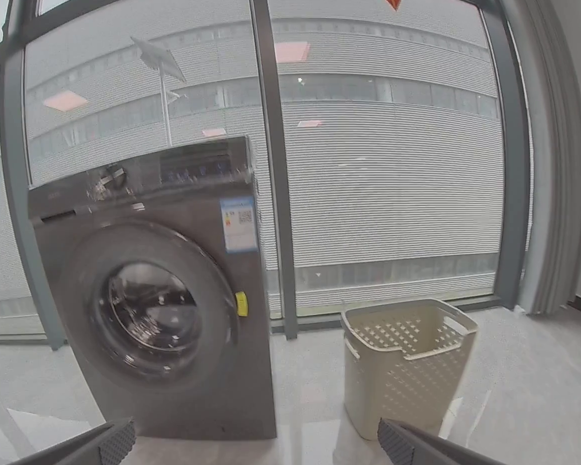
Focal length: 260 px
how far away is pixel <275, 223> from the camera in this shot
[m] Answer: 1.2 meters
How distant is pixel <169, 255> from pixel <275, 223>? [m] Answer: 0.7 meters
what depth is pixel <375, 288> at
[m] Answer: 1.4 meters
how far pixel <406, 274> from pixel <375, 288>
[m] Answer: 0.2 meters
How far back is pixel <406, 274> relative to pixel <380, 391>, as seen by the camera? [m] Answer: 0.8 meters
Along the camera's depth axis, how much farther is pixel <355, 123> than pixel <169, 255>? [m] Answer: 0.7 meters
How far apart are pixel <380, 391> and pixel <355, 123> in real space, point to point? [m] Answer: 1.1 meters
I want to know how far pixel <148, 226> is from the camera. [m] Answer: 0.5 meters
